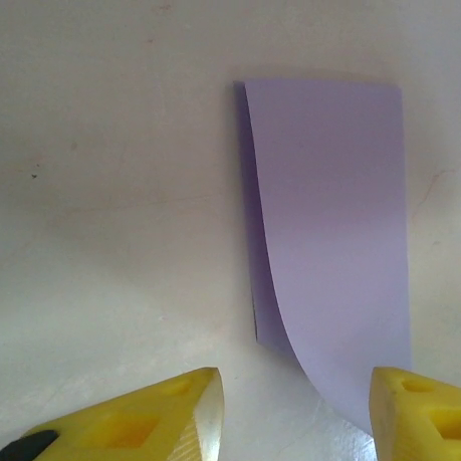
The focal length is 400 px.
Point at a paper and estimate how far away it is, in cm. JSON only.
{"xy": [323, 158], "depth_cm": 17.6}
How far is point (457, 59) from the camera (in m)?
0.225
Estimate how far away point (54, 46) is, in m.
0.110
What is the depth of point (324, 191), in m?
0.180
